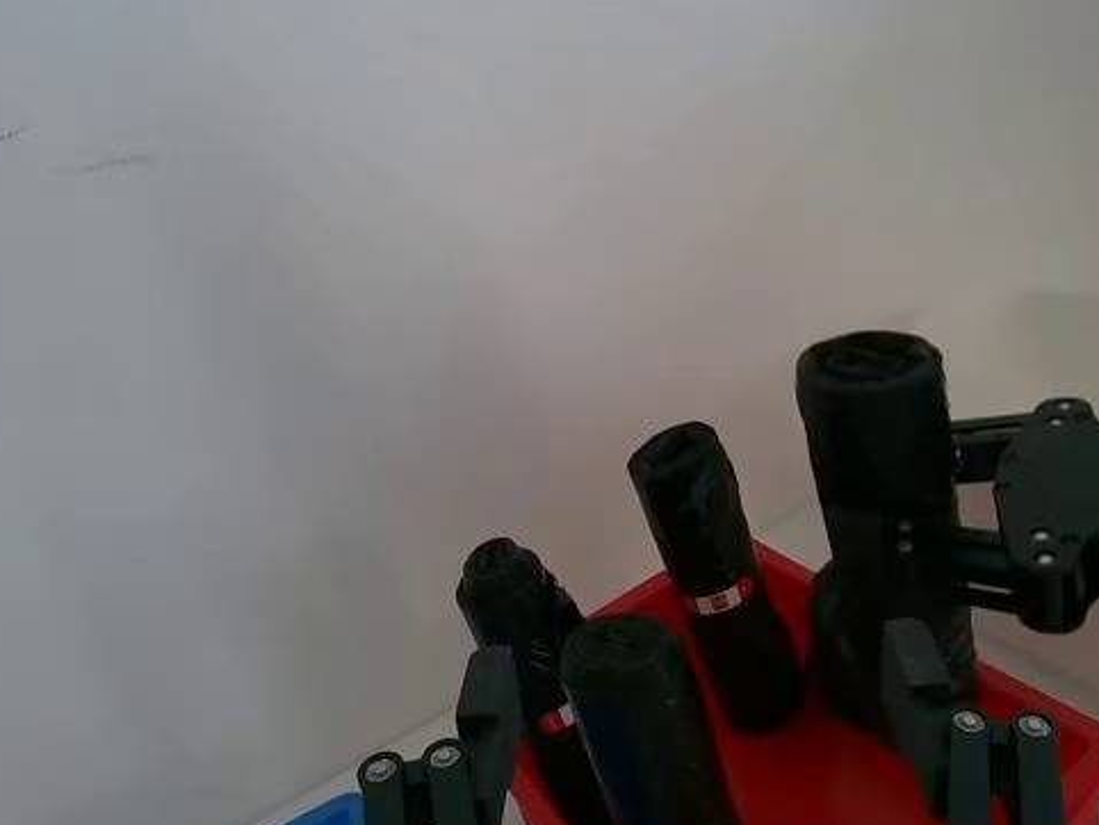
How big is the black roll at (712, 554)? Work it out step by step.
Real span ≈ 15.8 cm
Edges: (665, 429), (777, 726)
Apparent span = sqrt((777 - 665)^2 + (726 - 429)^2) = 317 px
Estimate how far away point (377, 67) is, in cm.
45.9
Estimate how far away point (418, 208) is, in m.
0.481
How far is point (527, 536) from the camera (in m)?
0.544
